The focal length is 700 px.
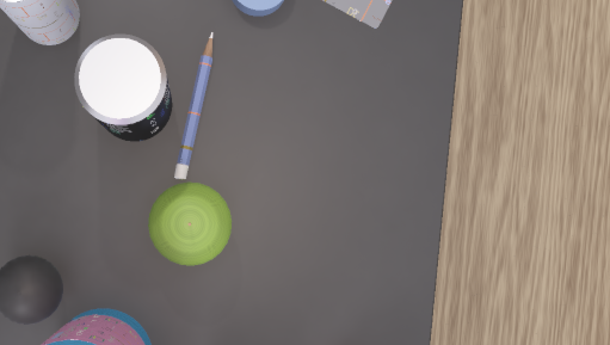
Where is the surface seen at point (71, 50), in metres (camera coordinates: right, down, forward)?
(-0.207, -0.108, 0.604)

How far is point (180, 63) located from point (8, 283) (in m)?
0.238

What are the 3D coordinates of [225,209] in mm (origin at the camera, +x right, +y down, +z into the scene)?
(-66, 30, 569)

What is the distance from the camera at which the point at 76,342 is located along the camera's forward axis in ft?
1.429

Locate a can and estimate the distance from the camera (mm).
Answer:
(124, 86), 489 mm

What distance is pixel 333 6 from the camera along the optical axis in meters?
0.642

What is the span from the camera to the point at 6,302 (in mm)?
532

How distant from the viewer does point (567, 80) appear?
1.502 meters

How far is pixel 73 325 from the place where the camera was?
0.507 m

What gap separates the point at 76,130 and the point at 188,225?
0.144 m

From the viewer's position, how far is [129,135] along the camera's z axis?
0.556 m

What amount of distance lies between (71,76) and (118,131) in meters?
0.104

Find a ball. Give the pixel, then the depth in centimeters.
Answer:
[28, 289], 53.3 centimeters

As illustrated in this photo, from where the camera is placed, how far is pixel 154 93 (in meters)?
0.492

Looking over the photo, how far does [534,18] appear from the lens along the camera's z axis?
1.500 metres
